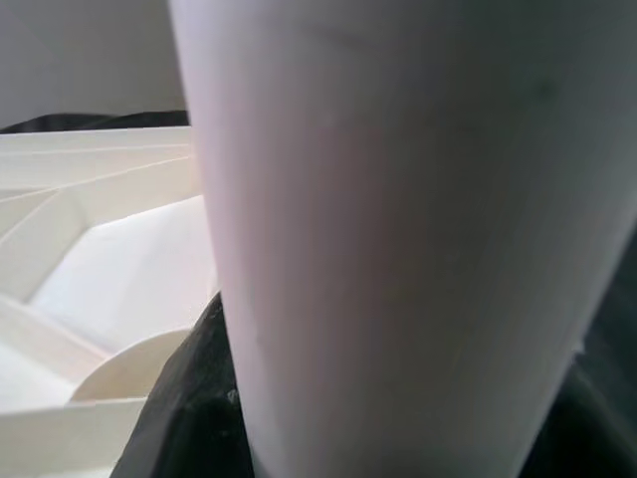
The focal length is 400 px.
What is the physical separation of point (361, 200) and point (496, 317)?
25mm

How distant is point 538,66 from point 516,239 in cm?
1.9

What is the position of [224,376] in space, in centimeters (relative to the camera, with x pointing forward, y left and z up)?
(6.1, 1.4, -2.2)

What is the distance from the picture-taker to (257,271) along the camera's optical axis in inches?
2.19

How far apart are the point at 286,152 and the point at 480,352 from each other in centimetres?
3.7

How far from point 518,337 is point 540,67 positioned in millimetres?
35

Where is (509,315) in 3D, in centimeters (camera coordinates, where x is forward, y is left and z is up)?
(5.4, -2.6, -1.1)

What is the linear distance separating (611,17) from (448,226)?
0.027 metres

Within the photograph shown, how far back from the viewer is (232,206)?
56 mm

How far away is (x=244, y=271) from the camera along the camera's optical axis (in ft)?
0.190

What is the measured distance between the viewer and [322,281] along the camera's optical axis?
5.1 centimetres

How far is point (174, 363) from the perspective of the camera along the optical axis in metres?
0.067

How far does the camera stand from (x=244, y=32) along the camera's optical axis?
0.148ft

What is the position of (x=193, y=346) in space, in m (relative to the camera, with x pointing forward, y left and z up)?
(0.067, 0.021, -0.019)

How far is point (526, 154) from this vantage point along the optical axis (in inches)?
1.74

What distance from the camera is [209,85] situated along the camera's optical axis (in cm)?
5.2

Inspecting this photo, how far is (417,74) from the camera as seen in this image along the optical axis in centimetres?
4.1
